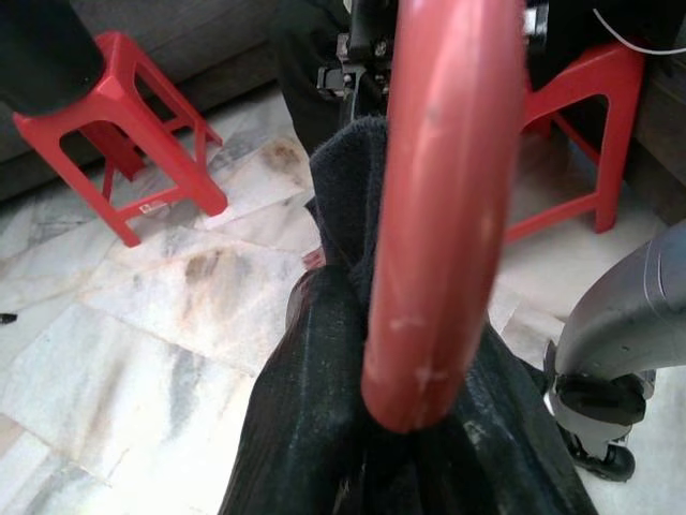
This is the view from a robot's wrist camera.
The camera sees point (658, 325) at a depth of 31 cm.
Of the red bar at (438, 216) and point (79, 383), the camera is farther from point (79, 383).
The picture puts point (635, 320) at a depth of 32 cm.
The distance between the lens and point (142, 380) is 100 cm.
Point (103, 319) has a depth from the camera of 113 cm.
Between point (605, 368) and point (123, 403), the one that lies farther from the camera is point (123, 403).
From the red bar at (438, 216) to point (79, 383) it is 123 cm.
